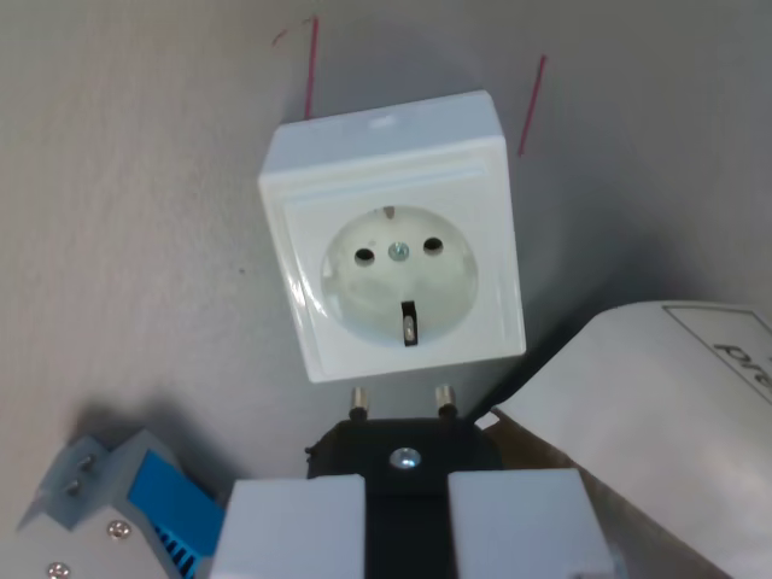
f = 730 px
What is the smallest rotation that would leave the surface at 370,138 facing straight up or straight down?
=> about 87 deg
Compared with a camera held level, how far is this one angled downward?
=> about 64 deg
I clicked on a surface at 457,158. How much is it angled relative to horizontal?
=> about 22 deg
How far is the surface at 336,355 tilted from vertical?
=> about 89 deg
